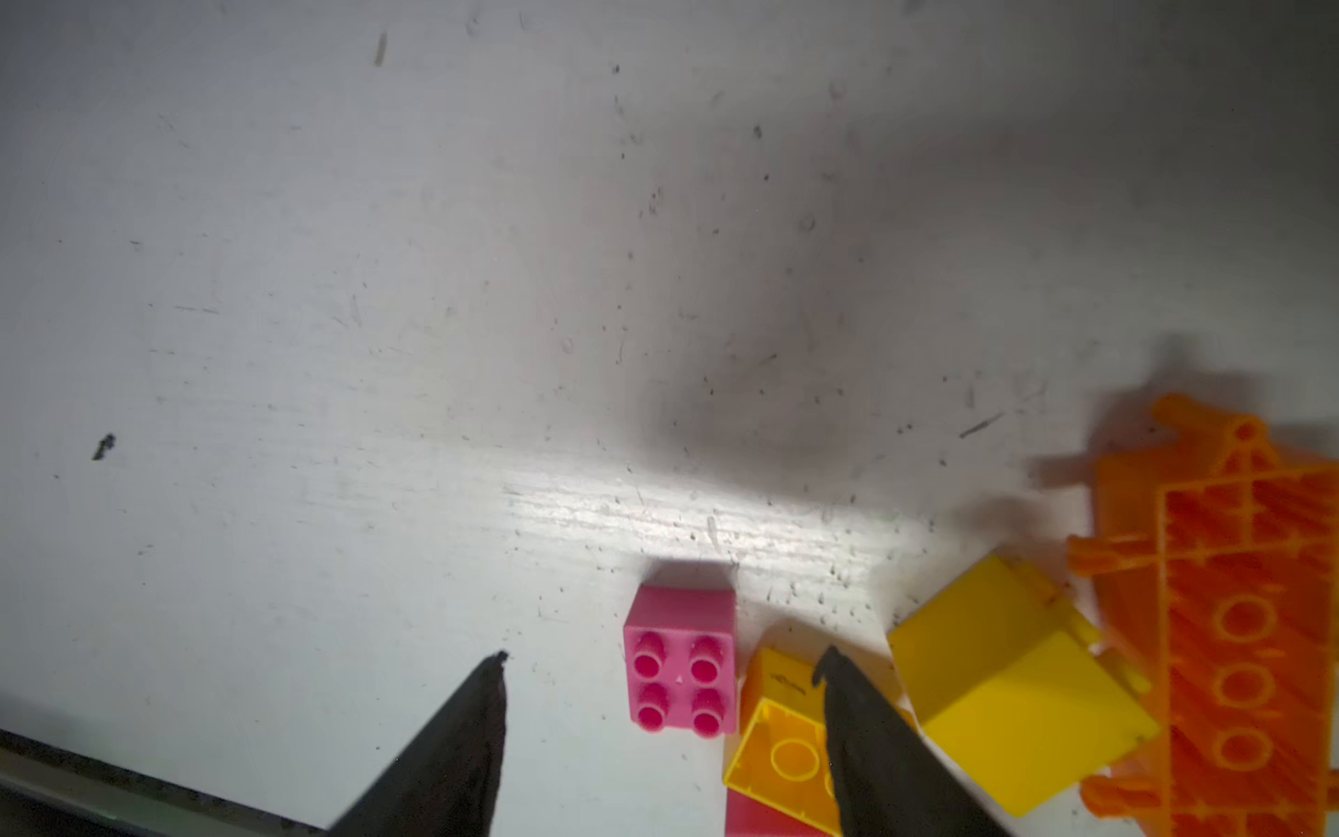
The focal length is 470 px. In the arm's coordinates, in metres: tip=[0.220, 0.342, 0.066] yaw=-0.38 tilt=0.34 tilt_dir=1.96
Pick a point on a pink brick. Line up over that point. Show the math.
Pink brick: at (681, 623)
Where the gripper would land: (704, 543)
Offset right in the image: about -0.004 m
Offset up in the image: about -0.015 m
Image right, in the arm's axes = (cos(yaw), sin(yaw)) = (cos(-0.38), sin(-0.38)) = (0.929, -0.371)
Image up, in the arm's axes = (-sin(yaw), cos(yaw)) = (0.371, 0.929)
Move = offset right * image right + offset up * image up = -0.004 * (0.929, -0.371) + (-0.015) * (0.371, 0.929) = (-0.009, -0.012) m
Target = tip + move = (0.220, 0.342) + (-0.009, -0.012) = (0.211, 0.330) m
Length of the move = sqrt((-0.009)^2 + (-0.012)^2) = 0.015 m
Lined up to begin with (within 0.02 m)? 0.015 < 0.02, so yes
